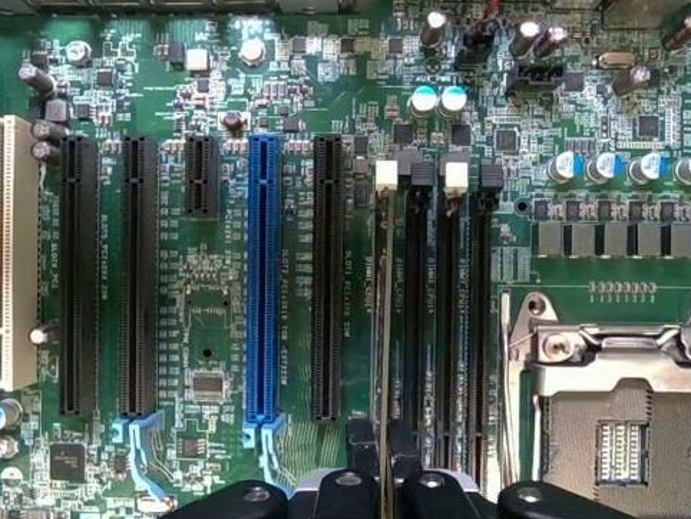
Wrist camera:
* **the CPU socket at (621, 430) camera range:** 18 centimetres.
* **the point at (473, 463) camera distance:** 18 centimetres.
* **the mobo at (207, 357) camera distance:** 18 centimetres.
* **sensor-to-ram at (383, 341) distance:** 18 centimetres.
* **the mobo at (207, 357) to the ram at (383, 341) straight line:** 6 centimetres.
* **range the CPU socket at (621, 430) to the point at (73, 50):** 22 centimetres.
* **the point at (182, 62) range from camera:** 19 centimetres.
